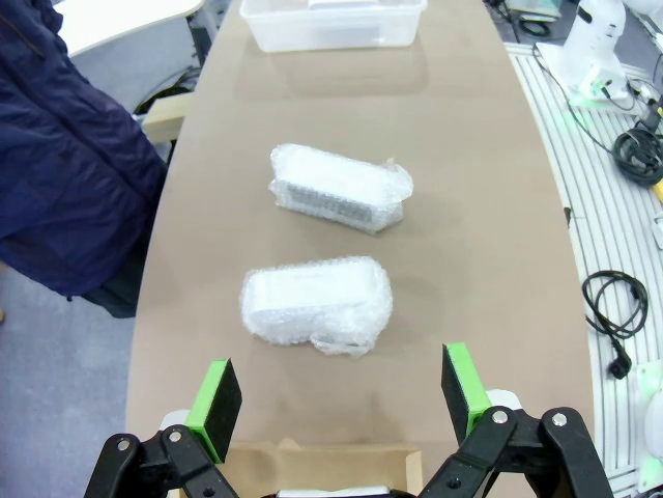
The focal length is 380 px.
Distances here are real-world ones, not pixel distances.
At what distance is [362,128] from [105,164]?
0.428 meters

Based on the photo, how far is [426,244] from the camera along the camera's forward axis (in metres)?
0.471

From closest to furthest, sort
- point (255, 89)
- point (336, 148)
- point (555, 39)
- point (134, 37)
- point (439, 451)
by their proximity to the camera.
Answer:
point (439, 451), point (336, 148), point (255, 89), point (555, 39), point (134, 37)

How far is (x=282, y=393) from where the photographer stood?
1.358 ft

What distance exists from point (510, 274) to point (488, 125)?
25.0cm

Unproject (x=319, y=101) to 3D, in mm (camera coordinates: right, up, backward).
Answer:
(-24, 252, -580)

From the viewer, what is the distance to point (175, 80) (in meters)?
1.961

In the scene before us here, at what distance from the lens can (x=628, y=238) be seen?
22.94 inches

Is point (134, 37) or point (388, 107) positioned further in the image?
point (134, 37)

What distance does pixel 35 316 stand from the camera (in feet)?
5.034

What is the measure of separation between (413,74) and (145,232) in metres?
0.580

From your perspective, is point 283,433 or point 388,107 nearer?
point 283,433

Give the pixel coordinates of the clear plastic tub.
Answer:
[332, 30]

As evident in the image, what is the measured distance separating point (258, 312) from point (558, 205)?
17.11 inches

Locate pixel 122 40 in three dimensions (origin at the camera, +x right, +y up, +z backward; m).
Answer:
(-1.634, 1.654, -2.247)

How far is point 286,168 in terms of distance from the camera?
0.438m

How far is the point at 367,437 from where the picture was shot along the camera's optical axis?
388 mm

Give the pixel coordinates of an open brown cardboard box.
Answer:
(316, 467)

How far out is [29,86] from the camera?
1.212 ft
